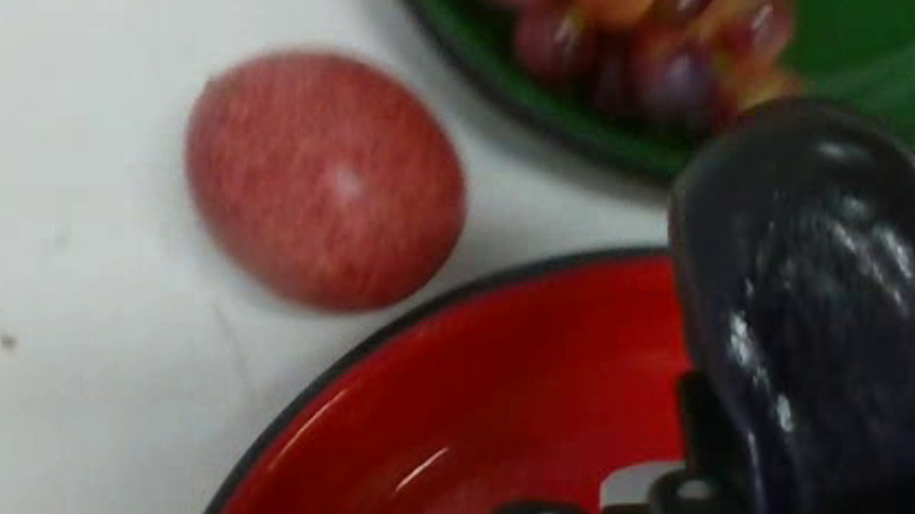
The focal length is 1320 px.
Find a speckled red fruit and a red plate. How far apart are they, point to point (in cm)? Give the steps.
Speckled red fruit: pixel (325, 180), depth ≈ 28.4 cm
Red plate: pixel (524, 388), depth ≈ 32.5 cm
Gap in the image plane ≈ 6.2 cm
Depth gap = 32.5 − 28.4 = 4.1 cm
Distance = √(gap in the image plane² + depth gap²) = √(6.2² + 4.1²) = 7.4 cm
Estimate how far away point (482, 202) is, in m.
0.34
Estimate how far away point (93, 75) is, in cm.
34.5
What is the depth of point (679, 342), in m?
0.32
